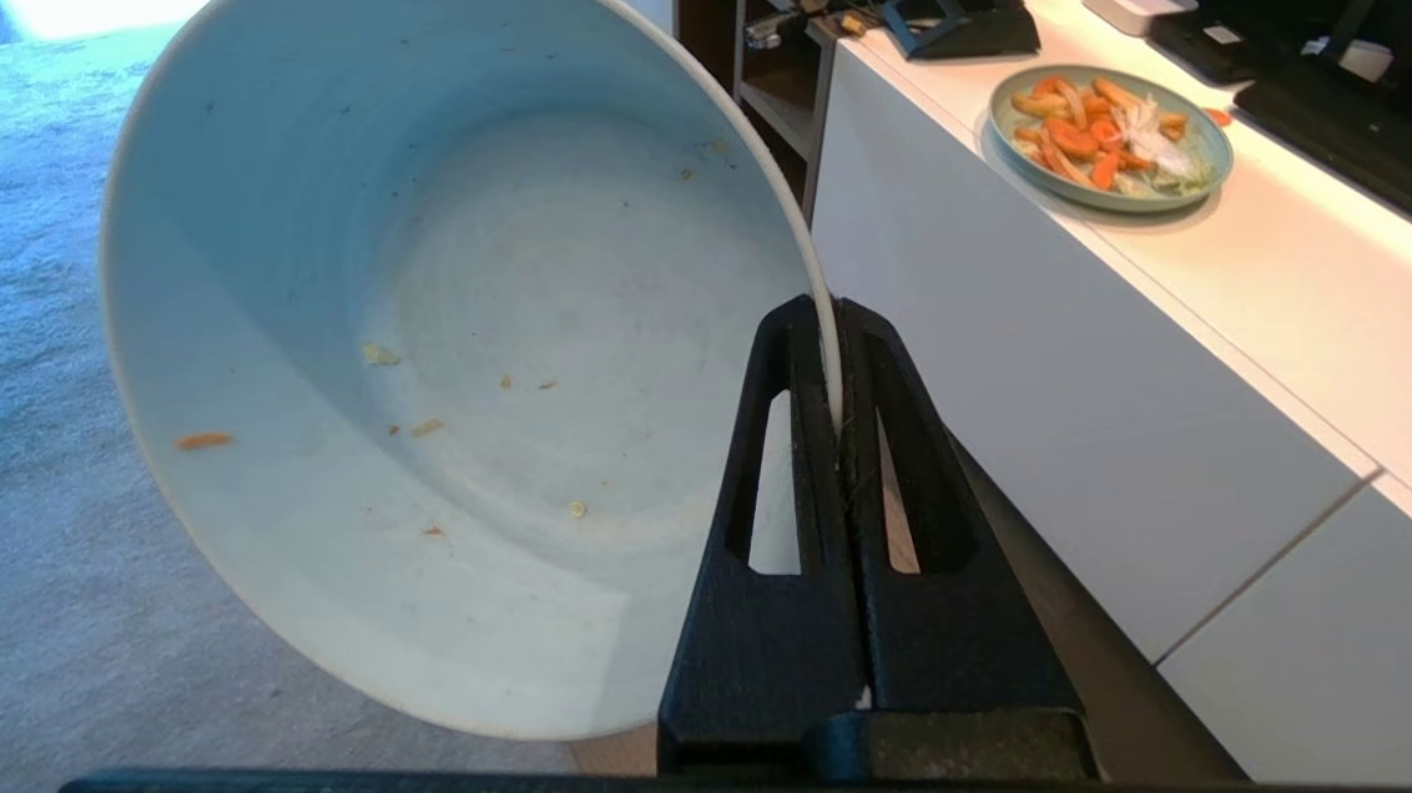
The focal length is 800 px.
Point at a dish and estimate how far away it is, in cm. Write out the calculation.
Pixel: (1104, 135)
Endpoints: (991, 107), (1227, 173)
Apparent size = √((1227 - 991)² + (173 - 107)²) = 245 px
Physical size ≈ 19.7 cm
Distance = focal length × physical size / apparent size = 800 × 19.7 / 245 = 64.3 cm
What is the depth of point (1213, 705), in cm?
65.7
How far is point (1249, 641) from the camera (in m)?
0.60
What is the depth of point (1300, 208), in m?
0.65
